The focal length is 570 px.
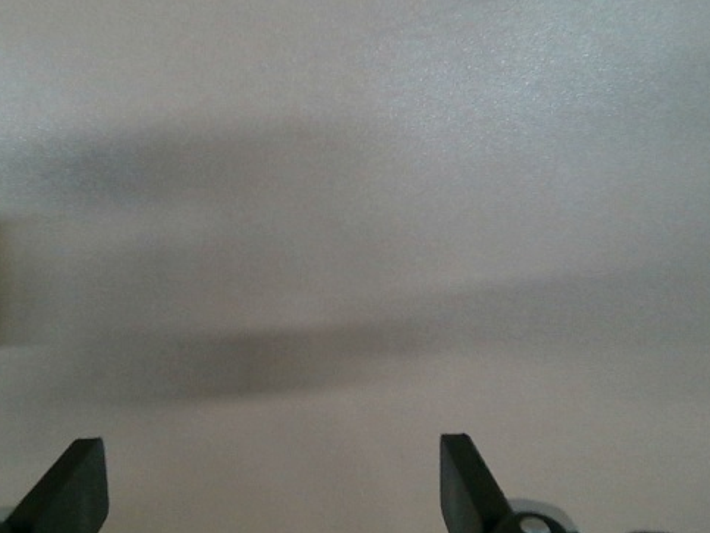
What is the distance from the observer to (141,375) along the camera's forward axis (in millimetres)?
255

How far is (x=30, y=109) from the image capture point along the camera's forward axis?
22.4 centimetres

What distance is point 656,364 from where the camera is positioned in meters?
0.262

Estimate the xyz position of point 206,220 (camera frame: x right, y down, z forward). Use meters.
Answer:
(-0.064, -0.020, 0.239)

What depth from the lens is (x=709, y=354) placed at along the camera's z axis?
0.262m

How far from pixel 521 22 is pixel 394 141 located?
0.067 m

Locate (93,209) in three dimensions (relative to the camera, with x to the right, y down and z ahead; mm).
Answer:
(-113, -25, 236)

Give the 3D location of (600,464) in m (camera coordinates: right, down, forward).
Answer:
(0.112, 0.091, 0.274)

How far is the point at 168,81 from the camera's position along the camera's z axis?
0.734 ft

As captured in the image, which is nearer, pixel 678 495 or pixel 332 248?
pixel 332 248

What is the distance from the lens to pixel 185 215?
23.8 cm

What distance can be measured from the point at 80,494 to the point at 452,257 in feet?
0.547

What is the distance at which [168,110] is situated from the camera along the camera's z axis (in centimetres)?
22.7

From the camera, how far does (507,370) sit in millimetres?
260

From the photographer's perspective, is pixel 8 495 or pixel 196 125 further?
pixel 8 495

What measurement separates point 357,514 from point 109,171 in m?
0.195

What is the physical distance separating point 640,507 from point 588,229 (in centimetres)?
13.6

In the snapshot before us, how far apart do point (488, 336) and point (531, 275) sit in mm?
33

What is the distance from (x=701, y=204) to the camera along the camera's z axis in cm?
24.5

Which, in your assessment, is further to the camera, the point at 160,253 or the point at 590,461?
the point at 590,461

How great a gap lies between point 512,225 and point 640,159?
58mm
